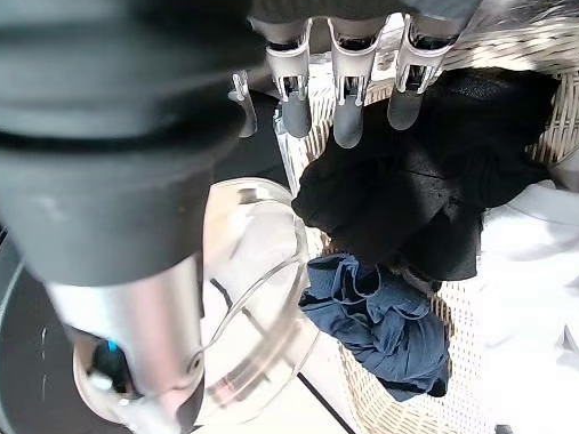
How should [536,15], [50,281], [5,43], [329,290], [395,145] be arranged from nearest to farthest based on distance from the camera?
[5,43] → [50,281] → [536,15] → [395,145] → [329,290]

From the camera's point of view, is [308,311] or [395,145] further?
[308,311]

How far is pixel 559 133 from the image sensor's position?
0.764ft

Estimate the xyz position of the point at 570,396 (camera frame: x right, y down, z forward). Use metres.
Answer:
(0.188, 0.120, 0.233)

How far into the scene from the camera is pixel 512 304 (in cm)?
25.3

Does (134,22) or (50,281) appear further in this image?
(50,281)

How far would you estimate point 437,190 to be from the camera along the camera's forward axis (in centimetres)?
24.4

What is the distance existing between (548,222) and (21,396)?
1.549 feet

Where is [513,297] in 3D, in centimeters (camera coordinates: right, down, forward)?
(15.9, 5.7, 25.1)

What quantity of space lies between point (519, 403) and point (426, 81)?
0.908 ft

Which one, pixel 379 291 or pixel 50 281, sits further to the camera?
pixel 379 291

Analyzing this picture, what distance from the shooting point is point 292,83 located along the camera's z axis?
15.3 cm

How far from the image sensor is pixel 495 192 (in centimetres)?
23.1

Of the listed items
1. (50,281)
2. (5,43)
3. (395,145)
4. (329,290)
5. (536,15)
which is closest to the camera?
(5,43)

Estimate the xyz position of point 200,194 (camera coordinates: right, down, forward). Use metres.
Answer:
(-0.016, -0.004, 0.065)

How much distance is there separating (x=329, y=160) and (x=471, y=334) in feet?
0.78

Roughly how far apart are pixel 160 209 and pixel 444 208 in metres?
0.23

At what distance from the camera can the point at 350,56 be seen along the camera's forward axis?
139mm

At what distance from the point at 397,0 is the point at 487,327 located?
27.8 cm

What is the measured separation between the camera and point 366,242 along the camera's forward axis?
279 millimetres

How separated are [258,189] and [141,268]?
0.40 m

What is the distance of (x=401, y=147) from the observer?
0.823 feet

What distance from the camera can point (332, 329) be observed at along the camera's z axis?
14.61 inches
